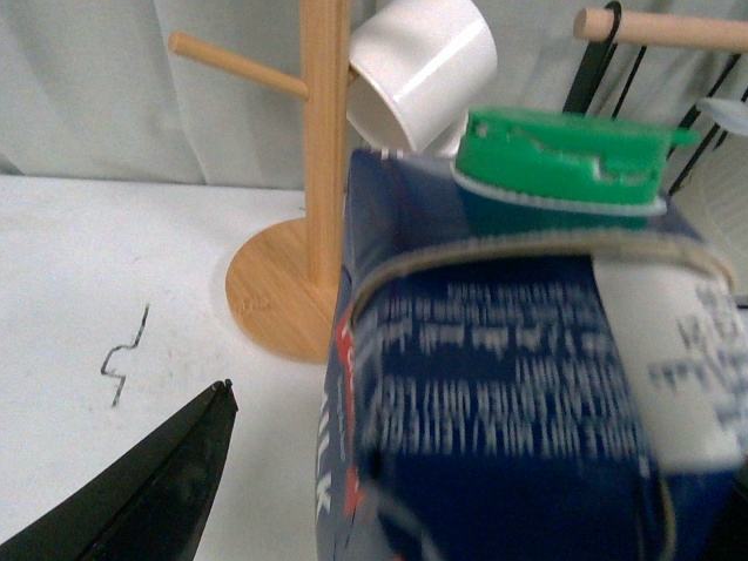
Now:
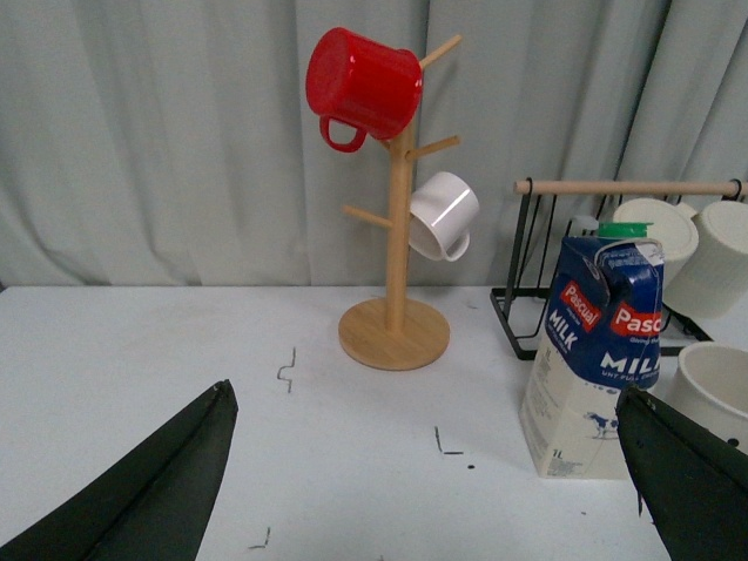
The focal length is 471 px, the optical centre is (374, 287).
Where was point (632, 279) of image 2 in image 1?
out of view
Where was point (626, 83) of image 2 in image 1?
out of view
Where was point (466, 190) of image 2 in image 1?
[475, 26]
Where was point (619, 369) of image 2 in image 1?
out of view
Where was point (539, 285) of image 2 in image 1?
hidden
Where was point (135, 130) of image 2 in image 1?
out of view
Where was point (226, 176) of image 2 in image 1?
out of view
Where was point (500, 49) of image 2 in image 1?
out of view
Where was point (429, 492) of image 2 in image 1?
out of view
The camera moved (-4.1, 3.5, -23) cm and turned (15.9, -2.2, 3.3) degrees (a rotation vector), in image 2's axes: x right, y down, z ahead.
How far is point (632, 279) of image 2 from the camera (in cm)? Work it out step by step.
Same point in image 1: out of view, so can't triangulate
Depth by eye ≈ 27.2 cm
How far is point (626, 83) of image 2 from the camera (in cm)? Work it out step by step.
Same point in image 1: out of view, so can't triangulate
Depth by eye ≈ 49.0 cm
